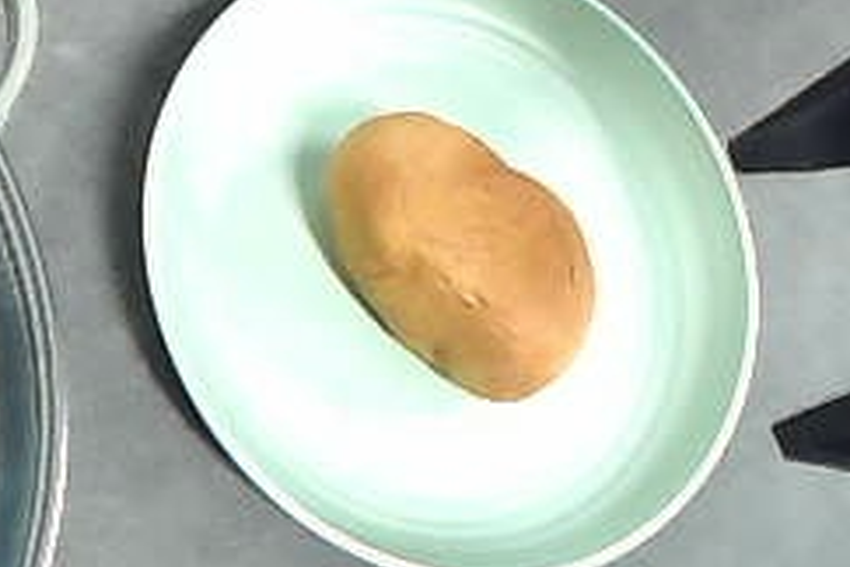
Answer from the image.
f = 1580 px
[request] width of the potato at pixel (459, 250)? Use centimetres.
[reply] I'd say 6.0 cm.
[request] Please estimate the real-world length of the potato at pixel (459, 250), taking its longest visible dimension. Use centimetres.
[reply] I'd say 9.3 cm.
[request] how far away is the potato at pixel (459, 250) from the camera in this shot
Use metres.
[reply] 0.464 m or so.
